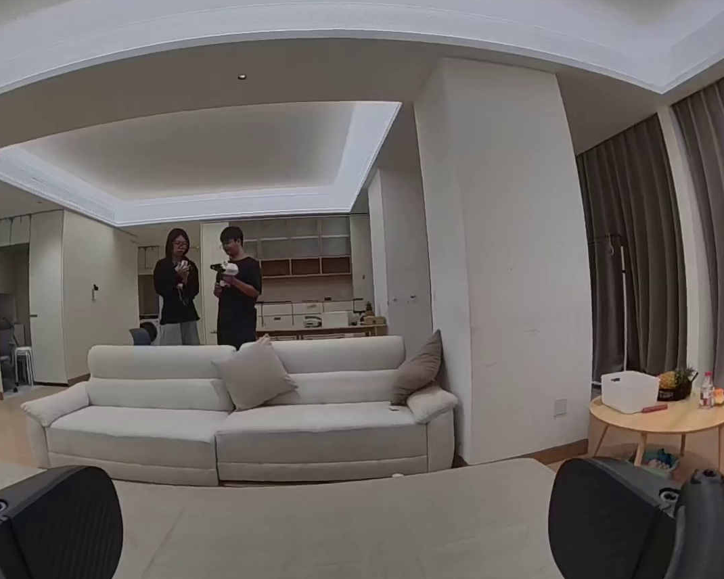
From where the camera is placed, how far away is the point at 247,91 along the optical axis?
218.3cm

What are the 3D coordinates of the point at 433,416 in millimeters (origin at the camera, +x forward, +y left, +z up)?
(1979, -390, -677)

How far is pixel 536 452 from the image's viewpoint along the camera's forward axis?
1.945 metres

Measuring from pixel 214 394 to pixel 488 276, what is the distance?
6.040 feet

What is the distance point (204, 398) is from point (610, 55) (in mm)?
3680

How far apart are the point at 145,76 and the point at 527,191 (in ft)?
7.458

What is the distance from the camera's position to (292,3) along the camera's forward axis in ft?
5.442

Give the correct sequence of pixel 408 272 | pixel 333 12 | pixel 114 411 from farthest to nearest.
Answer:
pixel 408 272
pixel 114 411
pixel 333 12

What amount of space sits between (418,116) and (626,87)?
1.574m

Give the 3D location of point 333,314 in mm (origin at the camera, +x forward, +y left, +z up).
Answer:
(4191, 312, -278)

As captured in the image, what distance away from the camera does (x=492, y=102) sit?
1959 millimetres

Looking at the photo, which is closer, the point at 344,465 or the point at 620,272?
the point at 344,465

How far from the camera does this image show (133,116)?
7.252ft

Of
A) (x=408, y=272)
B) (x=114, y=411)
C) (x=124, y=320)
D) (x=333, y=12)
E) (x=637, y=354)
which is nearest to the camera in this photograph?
(x=333, y=12)

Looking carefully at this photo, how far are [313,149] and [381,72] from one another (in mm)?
2118

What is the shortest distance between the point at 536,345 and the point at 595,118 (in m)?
2.128

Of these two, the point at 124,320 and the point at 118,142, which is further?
the point at 124,320

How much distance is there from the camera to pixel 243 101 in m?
2.296

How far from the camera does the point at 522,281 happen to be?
1944 mm

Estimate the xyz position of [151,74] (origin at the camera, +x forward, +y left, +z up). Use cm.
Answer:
(177.5, 119.1, 125.2)

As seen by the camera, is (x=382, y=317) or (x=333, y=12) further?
(x=382, y=317)

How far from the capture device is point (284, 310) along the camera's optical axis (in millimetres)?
5809

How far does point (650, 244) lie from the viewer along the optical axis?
2756 mm
